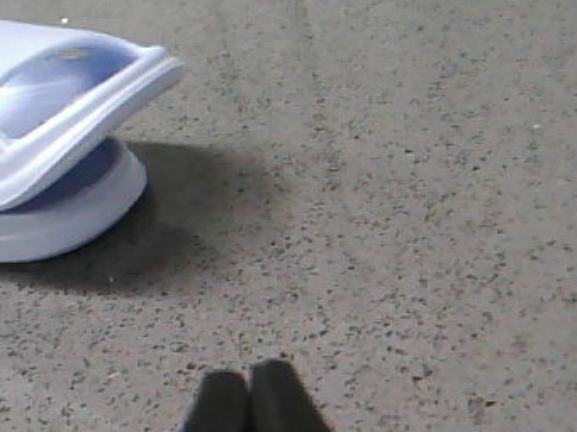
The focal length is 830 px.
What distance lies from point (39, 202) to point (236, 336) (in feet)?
0.324

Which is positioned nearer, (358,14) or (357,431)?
(357,431)

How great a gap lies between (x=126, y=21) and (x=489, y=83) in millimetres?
265

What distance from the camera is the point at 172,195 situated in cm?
36.7

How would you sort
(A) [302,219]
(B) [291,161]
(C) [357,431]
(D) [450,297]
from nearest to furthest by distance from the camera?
(C) [357,431] < (D) [450,297] < (A) [302,219] < (B) [291,161]

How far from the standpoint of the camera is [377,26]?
0.457 meters

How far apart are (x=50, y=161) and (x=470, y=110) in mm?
191

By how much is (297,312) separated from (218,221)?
70mm

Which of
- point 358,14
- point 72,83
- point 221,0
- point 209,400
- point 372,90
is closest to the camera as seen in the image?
point 209,400

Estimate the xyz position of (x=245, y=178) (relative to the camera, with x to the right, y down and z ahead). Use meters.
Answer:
(-0.019, -0.017, 0.366)

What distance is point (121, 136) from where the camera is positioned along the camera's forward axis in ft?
1.383

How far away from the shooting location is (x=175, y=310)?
12.03 inches

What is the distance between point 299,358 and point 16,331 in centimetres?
11.6

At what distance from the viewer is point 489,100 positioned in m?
0.373

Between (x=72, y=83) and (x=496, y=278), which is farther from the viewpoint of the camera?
(x=72, y=83)

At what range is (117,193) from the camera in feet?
1.123

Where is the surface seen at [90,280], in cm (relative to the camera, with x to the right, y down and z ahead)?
(-8.0, 2.6, 33.1)

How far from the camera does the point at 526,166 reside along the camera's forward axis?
33.0 cm

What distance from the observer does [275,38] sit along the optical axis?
475 millimetres

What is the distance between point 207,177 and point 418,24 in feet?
0.510

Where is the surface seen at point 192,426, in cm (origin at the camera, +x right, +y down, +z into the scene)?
(-1.1, 2.4, 9.5)

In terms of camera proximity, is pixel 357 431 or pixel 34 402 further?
pixel 34 402

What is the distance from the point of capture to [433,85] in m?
0.395
